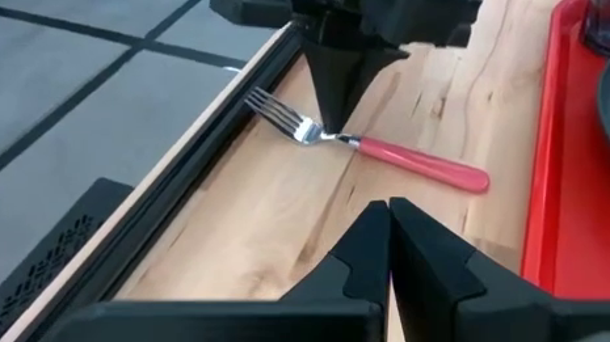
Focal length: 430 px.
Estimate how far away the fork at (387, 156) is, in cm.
34.0
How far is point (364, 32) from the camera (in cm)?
27.0
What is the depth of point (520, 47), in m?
0.409
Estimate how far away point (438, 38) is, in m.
0.243
